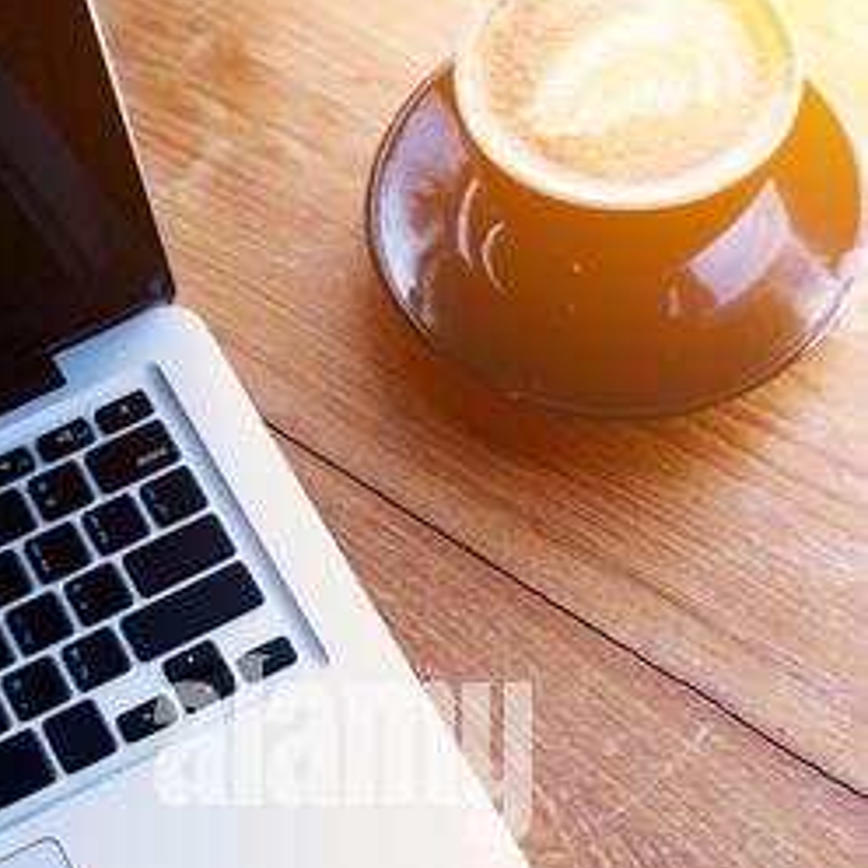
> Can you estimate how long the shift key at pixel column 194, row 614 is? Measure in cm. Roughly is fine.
It's about 4 centimetres long.
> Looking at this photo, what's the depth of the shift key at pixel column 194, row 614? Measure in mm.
915 millimetres from the camera.
